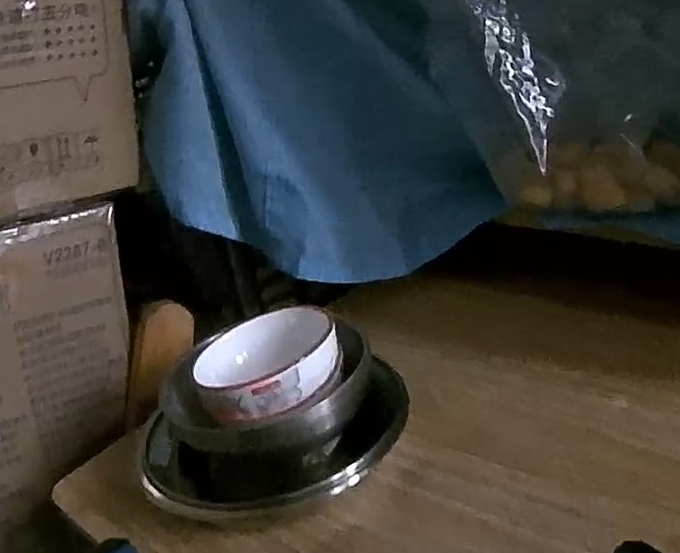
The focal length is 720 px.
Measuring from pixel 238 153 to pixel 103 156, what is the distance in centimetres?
10.0

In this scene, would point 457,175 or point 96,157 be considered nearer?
point 96,157

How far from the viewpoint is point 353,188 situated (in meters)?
0.56

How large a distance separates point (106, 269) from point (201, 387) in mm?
183

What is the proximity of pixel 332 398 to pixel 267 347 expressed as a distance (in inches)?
2.23

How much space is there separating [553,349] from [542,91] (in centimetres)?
17.1

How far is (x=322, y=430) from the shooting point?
1.172ft

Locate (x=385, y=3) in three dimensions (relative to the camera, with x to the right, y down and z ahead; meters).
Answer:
(0.030, -0.195, 0.485)

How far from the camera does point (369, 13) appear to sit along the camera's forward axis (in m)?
0.50

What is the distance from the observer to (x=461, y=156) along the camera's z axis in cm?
55.0

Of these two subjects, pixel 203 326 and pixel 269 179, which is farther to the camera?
pixel 203 326

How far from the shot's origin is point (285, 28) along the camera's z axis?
19.77 inches

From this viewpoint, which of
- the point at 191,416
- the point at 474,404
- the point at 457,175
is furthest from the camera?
the point at 457,175

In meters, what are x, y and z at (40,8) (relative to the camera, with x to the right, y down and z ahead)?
(-0.206, -0.190, 0.443)

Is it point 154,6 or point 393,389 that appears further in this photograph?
point 154,6

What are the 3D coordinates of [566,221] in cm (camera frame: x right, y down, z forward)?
(15.7, -4.1, 48.3)

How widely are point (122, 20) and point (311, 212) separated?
0.20 metres

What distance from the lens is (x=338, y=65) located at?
51.7 cm

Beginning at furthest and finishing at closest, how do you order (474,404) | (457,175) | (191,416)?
(457,175) → (474,404) → (191,416)

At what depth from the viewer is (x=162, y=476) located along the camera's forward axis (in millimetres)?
376

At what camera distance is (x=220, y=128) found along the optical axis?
1.678ft

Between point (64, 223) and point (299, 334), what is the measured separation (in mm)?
207

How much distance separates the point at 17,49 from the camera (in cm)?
43.7
